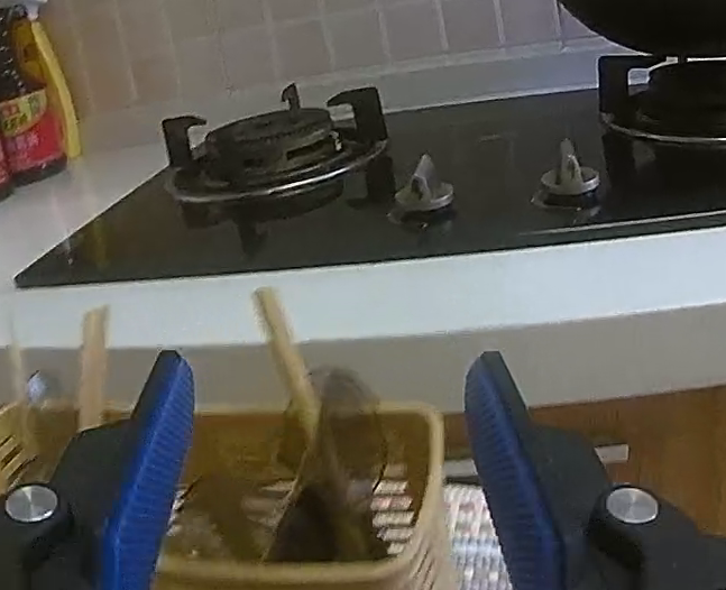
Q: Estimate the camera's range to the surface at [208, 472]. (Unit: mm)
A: about 255 mm
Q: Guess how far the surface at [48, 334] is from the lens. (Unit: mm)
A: about 401 mm
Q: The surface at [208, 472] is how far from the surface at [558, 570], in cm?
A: about 20.0 cm
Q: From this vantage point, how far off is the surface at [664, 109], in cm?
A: about 54.2 cm
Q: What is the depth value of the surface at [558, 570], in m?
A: about 0.076 m
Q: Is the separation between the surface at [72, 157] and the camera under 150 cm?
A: yes
